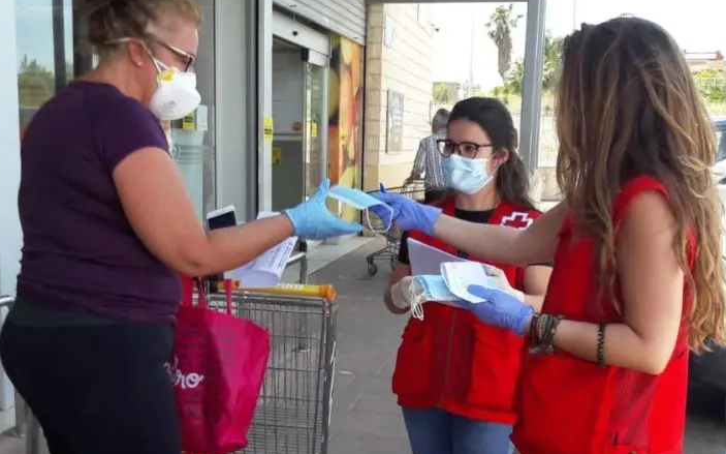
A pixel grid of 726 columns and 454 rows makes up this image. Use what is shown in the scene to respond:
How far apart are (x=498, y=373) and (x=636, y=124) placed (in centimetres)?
102

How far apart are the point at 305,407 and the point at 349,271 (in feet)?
22.9

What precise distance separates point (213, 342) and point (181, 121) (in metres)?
4.92

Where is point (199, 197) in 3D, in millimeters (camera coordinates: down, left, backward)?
(-273, 1487, -6999)

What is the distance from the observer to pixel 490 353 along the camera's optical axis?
7.87ft

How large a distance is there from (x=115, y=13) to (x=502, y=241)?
1.25 m

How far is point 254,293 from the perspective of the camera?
9.22ft

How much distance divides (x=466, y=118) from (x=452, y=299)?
0.91 metres

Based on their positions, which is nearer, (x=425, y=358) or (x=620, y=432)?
(x=620, y=432)

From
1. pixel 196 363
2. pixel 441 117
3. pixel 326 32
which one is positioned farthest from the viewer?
pixel 326 32

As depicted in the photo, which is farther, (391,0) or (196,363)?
(391,0)

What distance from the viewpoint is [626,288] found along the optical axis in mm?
1613

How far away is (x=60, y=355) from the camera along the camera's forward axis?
169cm

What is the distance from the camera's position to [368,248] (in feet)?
38.7

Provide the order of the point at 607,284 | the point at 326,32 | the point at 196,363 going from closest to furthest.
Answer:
the point at 607,284
the point at 196,363
the point at 326,32

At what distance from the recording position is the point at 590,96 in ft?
5.49

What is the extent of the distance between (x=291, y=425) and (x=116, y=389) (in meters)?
1.32

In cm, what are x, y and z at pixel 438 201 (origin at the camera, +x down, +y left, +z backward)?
(-10, -28, -286)

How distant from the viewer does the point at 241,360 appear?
2.08 m

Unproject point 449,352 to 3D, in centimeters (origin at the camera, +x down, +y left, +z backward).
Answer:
(40, -27, -244)

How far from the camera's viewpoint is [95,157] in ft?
5.49

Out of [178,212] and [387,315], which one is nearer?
[178,212]

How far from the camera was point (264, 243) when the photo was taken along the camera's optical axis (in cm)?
190
